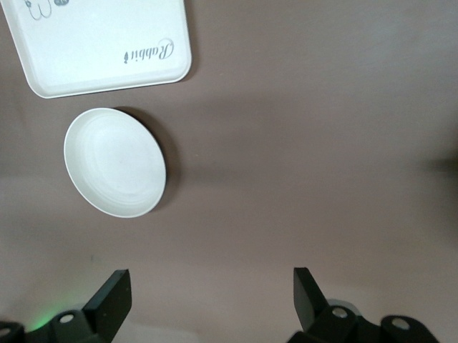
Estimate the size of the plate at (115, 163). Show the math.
Actual size ≈ 19.7 cm
Endpoints: (73, 121), (156, 203)
Apparent size = √((156 - 73)² + (203 - 121)²) = 117 px
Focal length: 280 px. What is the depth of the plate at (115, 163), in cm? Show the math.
Distance = focal length × actual size / apparent size = 280 × 19.7 / 117 = 47.1 cm
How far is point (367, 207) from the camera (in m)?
0.411
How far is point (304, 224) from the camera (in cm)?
44.6
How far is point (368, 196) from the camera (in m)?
0.404
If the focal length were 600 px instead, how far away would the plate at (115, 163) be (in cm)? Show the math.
Distance = focal length × actual size / apparent size = 600 × 19.7 / 117 = 101.0 cm
